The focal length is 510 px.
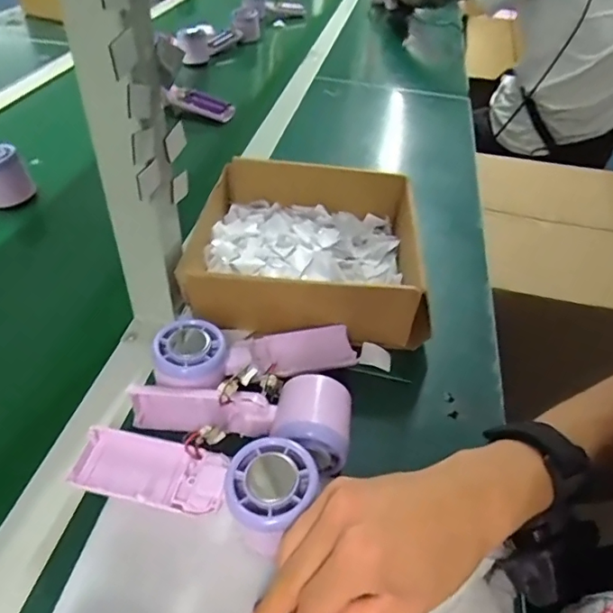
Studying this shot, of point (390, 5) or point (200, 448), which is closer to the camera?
point (200, 448)

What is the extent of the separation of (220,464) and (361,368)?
16.5 centimetres

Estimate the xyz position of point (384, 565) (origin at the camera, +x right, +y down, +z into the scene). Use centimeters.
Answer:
(3.6, 12.0, 23.6)

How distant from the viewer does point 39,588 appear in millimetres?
313

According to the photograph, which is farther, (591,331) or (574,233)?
(574,233)

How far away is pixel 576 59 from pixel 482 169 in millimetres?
453

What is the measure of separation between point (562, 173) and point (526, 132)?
32.1 cm

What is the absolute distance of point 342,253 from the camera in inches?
21.36

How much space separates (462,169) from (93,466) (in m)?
0.61

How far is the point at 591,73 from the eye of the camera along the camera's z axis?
44.38 inches

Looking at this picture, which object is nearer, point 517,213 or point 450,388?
point 450,388

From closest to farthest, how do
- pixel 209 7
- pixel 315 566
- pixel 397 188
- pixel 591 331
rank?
pixel 315 566 → pixel 397 188 → pixel 591 331 → pixel 209 7

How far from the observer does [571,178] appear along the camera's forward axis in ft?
2.80

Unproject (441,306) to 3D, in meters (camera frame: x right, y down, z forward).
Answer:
(0.132, 0.000, 0.498)

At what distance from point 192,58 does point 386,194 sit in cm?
62.5

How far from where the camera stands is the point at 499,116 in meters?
1.19

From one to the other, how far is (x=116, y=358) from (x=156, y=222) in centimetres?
13.2

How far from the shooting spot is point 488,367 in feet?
1.50

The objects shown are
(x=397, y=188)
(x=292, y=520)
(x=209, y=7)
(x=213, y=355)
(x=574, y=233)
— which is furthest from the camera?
(x=209, y=7)

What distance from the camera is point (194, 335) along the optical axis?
39.2 cm

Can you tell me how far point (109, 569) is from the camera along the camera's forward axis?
310mm

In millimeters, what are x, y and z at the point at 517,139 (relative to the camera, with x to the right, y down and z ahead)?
(475, -376, 1143)

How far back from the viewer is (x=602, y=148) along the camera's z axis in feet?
3.95
